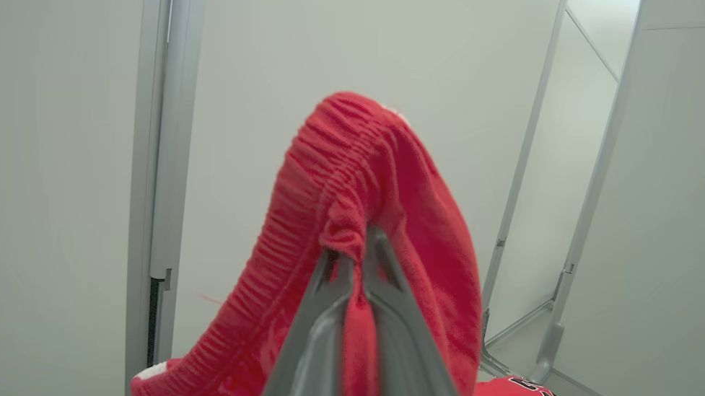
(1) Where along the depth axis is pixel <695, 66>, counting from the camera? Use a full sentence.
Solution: The camera is separated from pixel <695, 66> by 66.5 cm.
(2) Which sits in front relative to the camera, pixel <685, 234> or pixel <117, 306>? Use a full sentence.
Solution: Of pixel <685, 234> and pixel <117, 306>, the camera is closer to pixel <117, 306>.
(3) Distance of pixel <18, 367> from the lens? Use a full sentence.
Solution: Pixel <18, 367> sits 44.1 cm from the camera.
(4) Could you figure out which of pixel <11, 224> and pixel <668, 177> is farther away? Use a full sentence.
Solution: Comparing how far pixel <11, 224> and pixel <668, 177> are from the camera, the farther is pixel <668, 177>.
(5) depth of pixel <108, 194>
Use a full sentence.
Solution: The image puts pixel <108, 194> at a depth of 47.0 cm.
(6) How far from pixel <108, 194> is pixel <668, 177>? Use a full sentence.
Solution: The actual distance between pixel <668, 177> and pixel <108, 194> is close to 100.3 cm.
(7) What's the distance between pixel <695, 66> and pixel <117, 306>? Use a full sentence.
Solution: Pixel <695, 66> and pixel <117, 306> are 111.9 cm apart.
